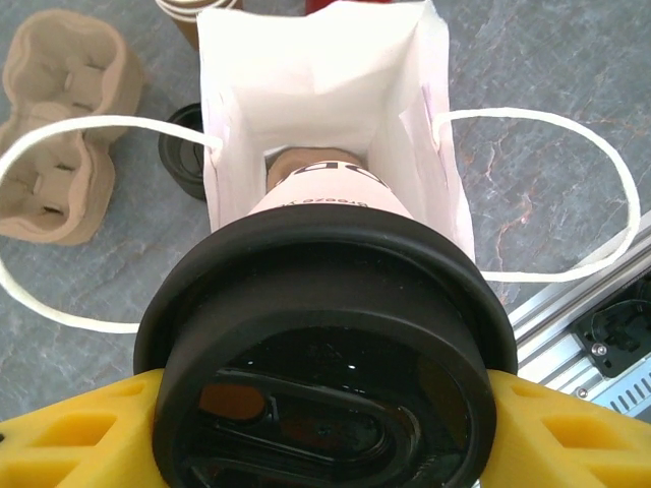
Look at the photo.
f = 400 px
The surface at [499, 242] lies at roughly 44.8 cm from the camera.
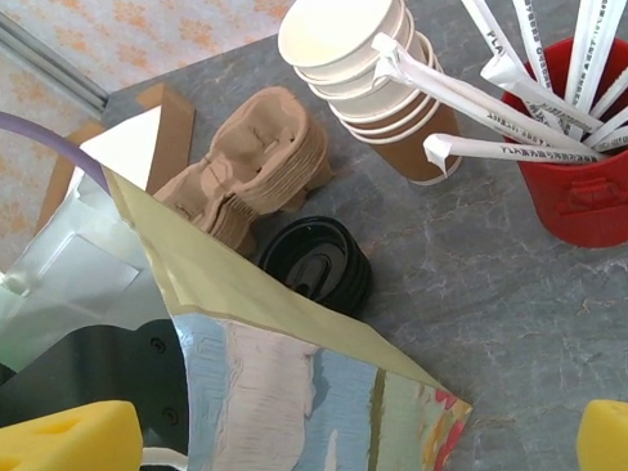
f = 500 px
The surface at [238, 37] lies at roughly 73.8 cm from the camera.
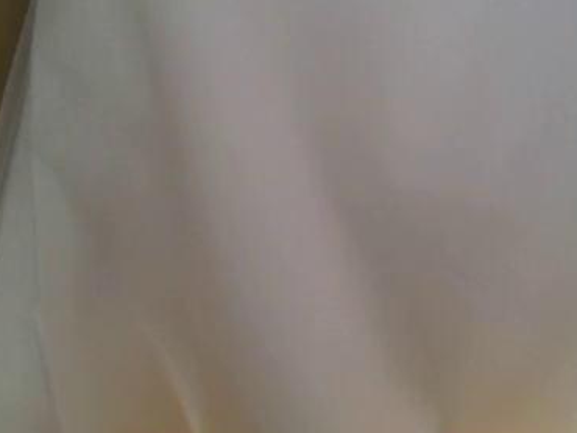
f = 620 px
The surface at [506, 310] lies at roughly 8.9 cm from the camera.
